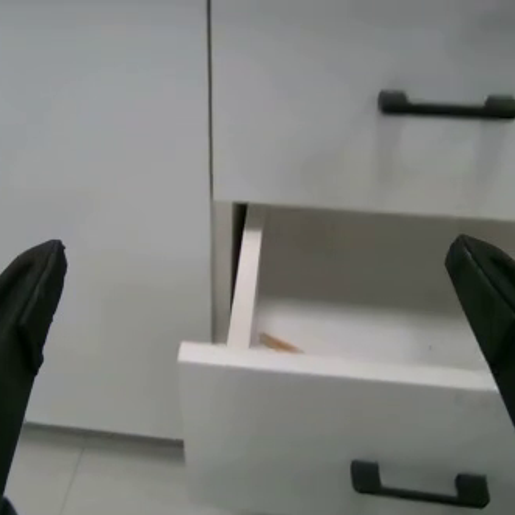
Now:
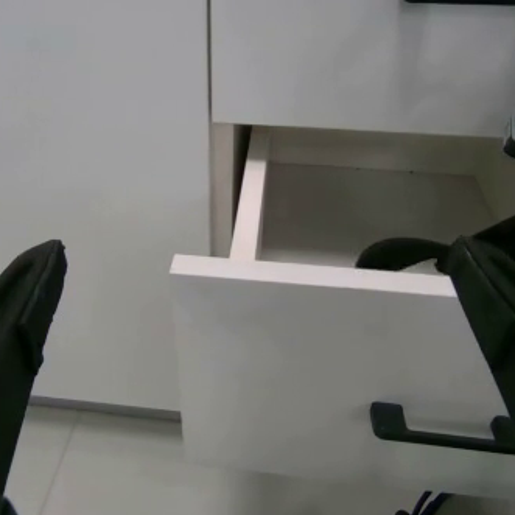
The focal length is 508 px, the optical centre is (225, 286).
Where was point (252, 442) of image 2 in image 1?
[248, 488]
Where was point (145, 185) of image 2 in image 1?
[153, 252]
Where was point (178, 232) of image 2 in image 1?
[180, 287]
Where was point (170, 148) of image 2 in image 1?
[176, 222]
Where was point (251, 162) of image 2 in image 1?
[248, 232]
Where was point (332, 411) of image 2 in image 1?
[317, 466]
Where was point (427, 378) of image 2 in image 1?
[397, 444]
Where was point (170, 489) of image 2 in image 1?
[172, 512]
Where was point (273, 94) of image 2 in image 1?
[268, 180]
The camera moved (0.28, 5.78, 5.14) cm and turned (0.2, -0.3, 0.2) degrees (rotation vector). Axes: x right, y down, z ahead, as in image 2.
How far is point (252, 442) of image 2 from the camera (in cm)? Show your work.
Match in image 1: (248, 488)
Lens distortion: small
Corrected for the turn = (248, 488) rotated by (-0.2, 0.3, -0.2) degrees = (251, 490)
Disparity in y = 490 − 442 = 48 px
Pixels from centre = 490 − 286 = 204 px
Depth = (focal length × move down − pixels from centre × move ahead) / disparity = (508 × 5.78 − 204 × 5.14) / 48 = (2936.24 − 1048.56) / 48 = 1887.68 / 48 = 39.3 cm
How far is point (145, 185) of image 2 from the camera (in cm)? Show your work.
Match in image 1: (153, 252)
Lens distortion: small
Corrected for the turn = (153, 252) rotated by (-0.2, 0.3, -0.2) degrees = (156, 254)
Disparity in y = 254 − 185 = 69 px
Pixels from centre = 254 − 286 = -32 px
Depth = (focal length × move down − pixels from centre × move ahead) / disparity = (508 × 5.78 − (-32) × 5.14) / 69 = (2936.24 − (-164.48)) / 69 = 3100.72 / 69 = 44.9 cm
